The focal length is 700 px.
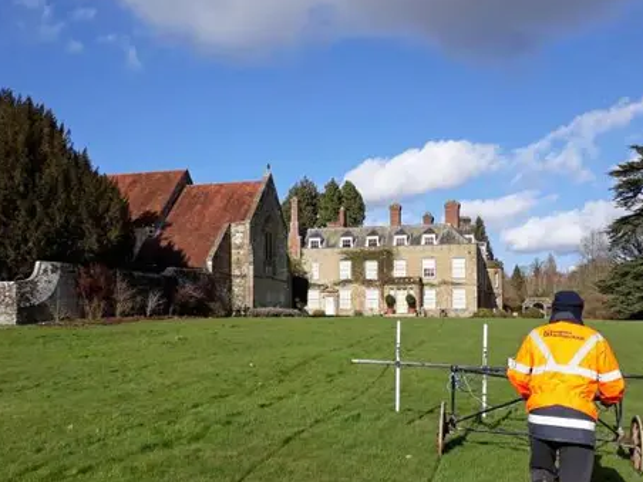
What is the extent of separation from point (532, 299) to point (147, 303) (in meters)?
45.9

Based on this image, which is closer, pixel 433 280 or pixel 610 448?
pixel 610 448

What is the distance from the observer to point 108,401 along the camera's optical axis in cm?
963

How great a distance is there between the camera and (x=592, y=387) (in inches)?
194

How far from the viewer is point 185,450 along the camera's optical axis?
23.2 feet

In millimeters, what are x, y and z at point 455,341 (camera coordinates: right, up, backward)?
(3879, -2915, -20151)

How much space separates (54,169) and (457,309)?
123ft

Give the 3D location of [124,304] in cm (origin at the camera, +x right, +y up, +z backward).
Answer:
(-801, -261, -2858)

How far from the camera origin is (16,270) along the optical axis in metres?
27.7

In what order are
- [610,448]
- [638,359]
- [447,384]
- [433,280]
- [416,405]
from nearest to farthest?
[610,448] → [416,405] → [447,384] → [638,359] → [433,280]

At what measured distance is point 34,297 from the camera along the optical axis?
2488 centimetres

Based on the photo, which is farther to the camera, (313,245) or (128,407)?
(313,245)

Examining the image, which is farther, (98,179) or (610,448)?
(98,179)

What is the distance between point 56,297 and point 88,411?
18.4m

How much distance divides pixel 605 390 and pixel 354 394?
6.10m

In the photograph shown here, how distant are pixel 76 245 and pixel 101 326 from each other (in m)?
5.89

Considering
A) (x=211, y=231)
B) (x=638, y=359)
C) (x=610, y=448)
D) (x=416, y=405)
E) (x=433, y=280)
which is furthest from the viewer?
(x=433, y=280)

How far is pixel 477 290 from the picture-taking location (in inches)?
2301

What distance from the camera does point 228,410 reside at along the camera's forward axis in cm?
920

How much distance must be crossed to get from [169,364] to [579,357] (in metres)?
10.1

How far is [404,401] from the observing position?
34.4 feet

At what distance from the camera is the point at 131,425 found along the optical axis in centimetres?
809

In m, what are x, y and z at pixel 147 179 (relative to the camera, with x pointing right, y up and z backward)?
(-11.06, 3.88, -44.73)
